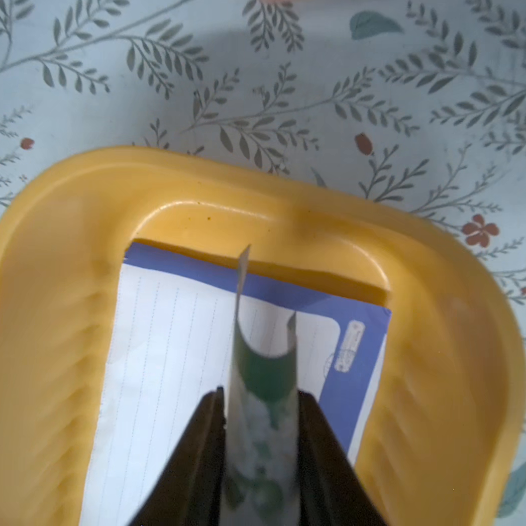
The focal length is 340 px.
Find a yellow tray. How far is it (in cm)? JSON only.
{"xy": [338, 244], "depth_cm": 15.2}
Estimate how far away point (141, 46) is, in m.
0.16
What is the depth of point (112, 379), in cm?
16.0
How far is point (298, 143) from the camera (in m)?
0.15
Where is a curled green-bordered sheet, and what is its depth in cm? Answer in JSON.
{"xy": [261, 487], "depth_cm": 7.2}
